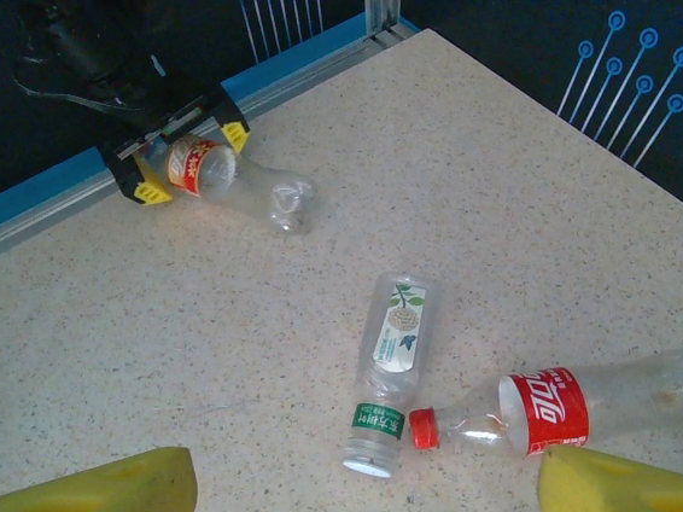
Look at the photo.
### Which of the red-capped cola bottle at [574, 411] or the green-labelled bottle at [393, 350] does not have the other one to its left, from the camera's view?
the green-labelled bottle

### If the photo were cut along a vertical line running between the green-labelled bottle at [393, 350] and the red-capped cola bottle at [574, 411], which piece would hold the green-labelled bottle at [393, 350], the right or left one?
left

